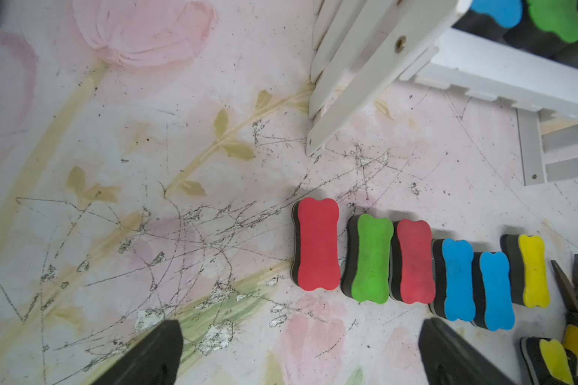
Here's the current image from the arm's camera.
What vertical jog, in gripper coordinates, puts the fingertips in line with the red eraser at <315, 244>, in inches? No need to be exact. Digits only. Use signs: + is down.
2
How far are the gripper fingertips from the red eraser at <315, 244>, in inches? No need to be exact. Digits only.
5
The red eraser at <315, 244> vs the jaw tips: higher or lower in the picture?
higher
